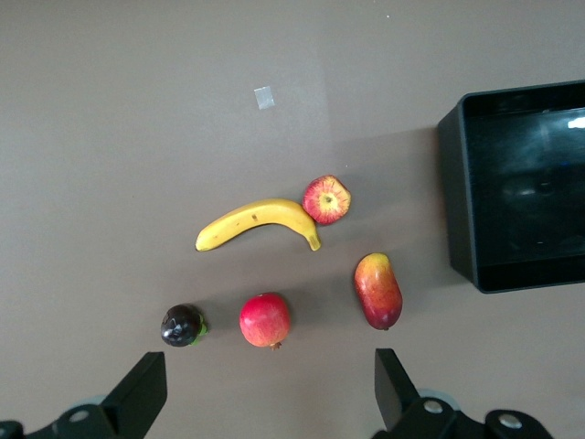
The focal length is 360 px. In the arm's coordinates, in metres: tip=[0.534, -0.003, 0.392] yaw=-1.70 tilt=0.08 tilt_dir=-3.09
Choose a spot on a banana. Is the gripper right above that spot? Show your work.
Banana: at (271, 210)
Spot straight below the gripper: (284, 224)
Error right in the image ≈ -0.019 m
Error up in the image ≈ 0.021 m
Image right, in the arm's axes = (cos(yaw), sin(yaw)) = (cos(-1.70), sin(-1.70)) = (-0.129, -0.992)
Image up, in the arm's axes = (-sin(yaw), cos(yaw)) = (0.992, -0.129)
Move = error right * image right + error up * image up = -0.019 * (-0.129, -0.992) + 0.021 * (0.992, -0.129) = (0.023, 0.016) m
Goal = tip + move = (0.534, -0.003) + (0.023, 0.016) = (0.557, 0.013) m
Length of the move = sqrt(0.023^2 + 0.016^2) = 0.028 m
Lined up (within 0.02 m)? 0.028 >= 0.02, so no
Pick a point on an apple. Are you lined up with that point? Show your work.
Apple: at (327, 198)
Spot straight below the gripper: (284, 224)
Error right in the image ≈ 0.062 m
Error up in the image ≈ 0.038 m
Image right, in the arm's axes = (cos(yaw), sin(yaw)) = (cos(-1.70), sin(-1.70)) = (-0.129, -0.992)
Image up, in the arm's axes = (-sin(yaw), cos(yaw)) = (0.992, -0.129)
Move = error right * image right + error up * image up = 0.062 * (-0.129, -0.992) + 0.038 * (0.992, -0.129) = (0.030, -0.066) m
Goal = tip + move = (0.534, -0.003) + (0.030, -0.066) = (0.564, -0.069) m
Length of the move = sqrt(0.030^2 + (-0.066)^2) = 0.072 m
Lined up (within 0.02 m)? 0.072 >= 0.02, so no
